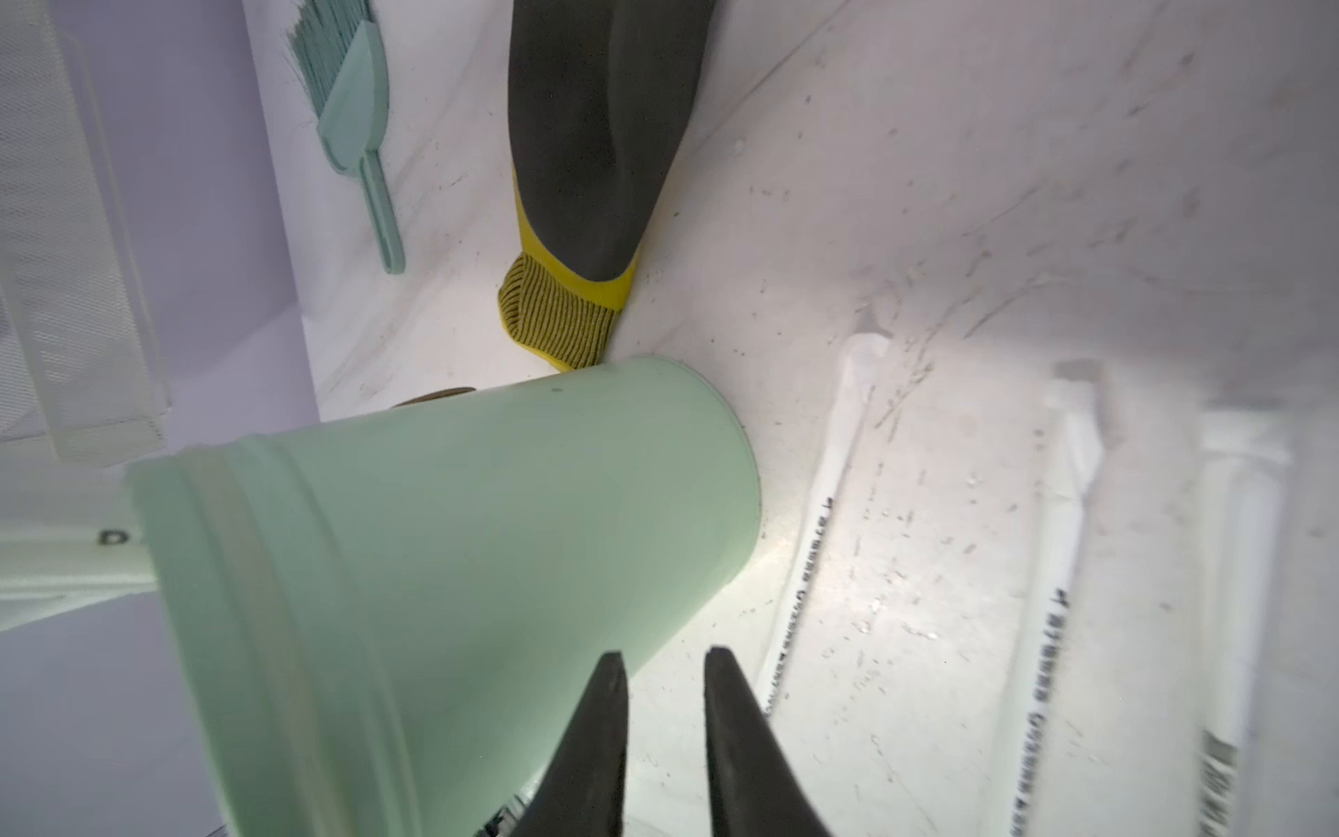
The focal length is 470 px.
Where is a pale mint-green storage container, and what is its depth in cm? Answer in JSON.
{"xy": [406, 565], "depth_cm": 9.4}
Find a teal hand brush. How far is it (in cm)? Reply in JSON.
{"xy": [337, 36], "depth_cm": 32.1}
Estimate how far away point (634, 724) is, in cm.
26.8
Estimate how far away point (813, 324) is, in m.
0.158
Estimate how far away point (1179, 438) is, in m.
0.109
